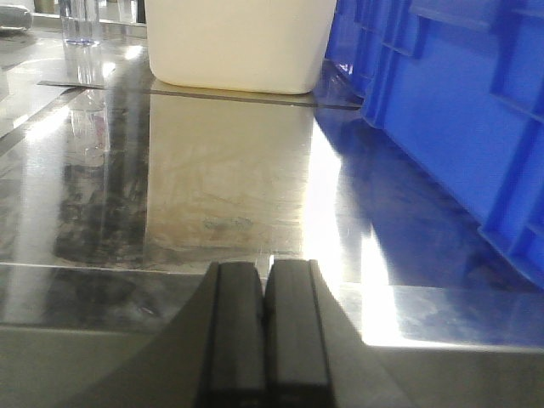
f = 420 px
Prompt: Let me know the depth of pixel (x=96, y=12).
A: 136 cm
B: 274 cm
C: 550 cm
D: 68 cm
Response: D

Prompt: What's the distance from my viewpoint to pixel (x=183, y=43)?
A: 322 cm
B: 173 cm
C: 93 cm
D: 50 cm
Response: D

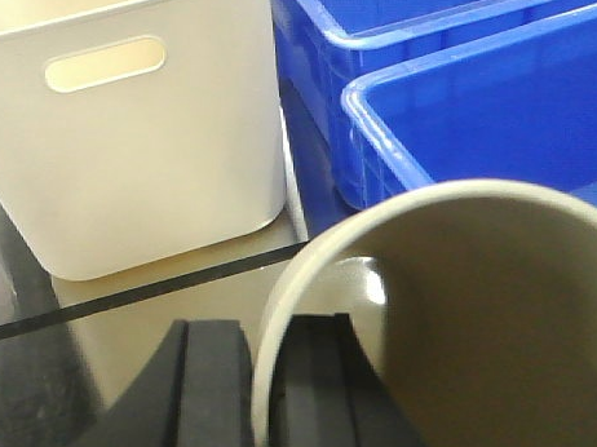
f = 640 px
Prompt: Let me know the depth of pixel (x=392, y=167).
A: 34 cm
B: 154 cm
C: 328 cm
D: 73 cm
Response: A

Prompt: What's the distance from my viewpoint to pixel (x=181, y=273)?
A: 53 cm
B: 17 cm
C: 95 cm
D: 30 cm
Response: A

